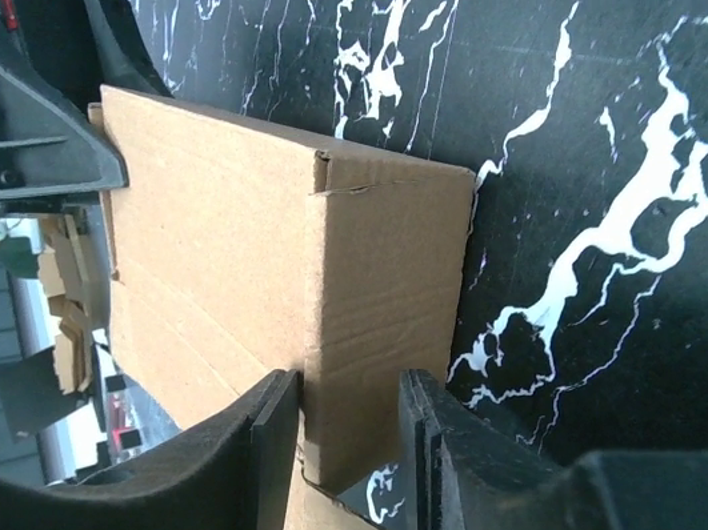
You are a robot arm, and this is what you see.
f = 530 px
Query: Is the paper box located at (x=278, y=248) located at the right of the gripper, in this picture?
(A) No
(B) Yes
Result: (A)
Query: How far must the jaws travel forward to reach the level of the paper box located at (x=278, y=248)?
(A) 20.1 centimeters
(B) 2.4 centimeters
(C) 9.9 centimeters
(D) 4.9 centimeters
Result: (B)
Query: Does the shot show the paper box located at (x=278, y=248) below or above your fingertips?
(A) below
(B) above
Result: (B)
